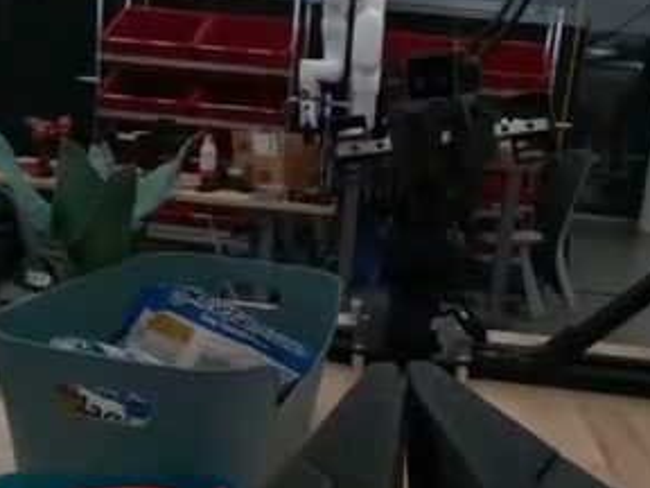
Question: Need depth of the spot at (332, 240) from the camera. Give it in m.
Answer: Its depth is about 3.015 metres.

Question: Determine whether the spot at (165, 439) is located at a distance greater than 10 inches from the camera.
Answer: Yes.

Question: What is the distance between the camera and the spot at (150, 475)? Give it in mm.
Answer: That's 410 millimetres.

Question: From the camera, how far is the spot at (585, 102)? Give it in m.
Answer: About 4.659 metres from the camera.

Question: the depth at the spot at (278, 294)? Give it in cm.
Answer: Around 65.0 centimetres.

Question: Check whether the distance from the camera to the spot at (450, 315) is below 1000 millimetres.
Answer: Yes.

